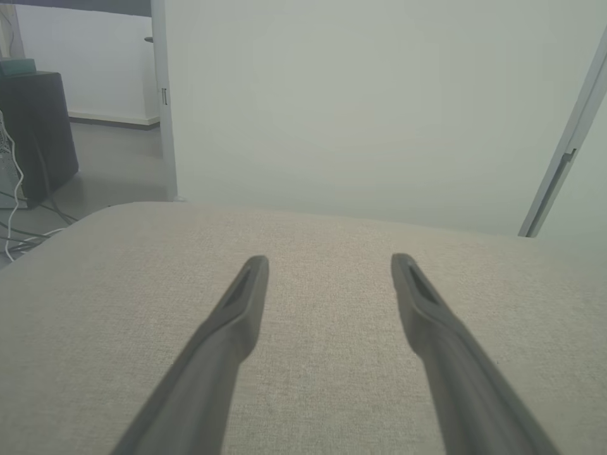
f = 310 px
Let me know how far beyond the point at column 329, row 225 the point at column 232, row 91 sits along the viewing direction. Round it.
28 centimetres
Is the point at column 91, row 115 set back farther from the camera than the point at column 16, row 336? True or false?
true
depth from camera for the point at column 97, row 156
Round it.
205 centimetres
